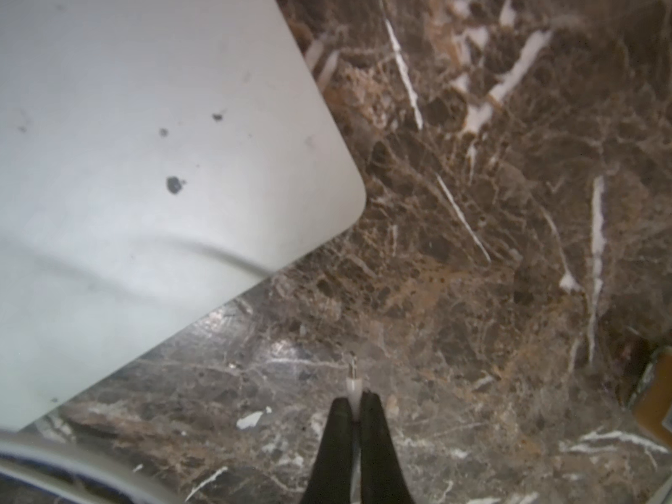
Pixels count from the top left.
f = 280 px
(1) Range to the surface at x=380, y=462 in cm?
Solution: Depth: 6.5 centimeters.
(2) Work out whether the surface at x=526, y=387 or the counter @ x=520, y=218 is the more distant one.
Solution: The surface at x=526, y=387, I'd say.
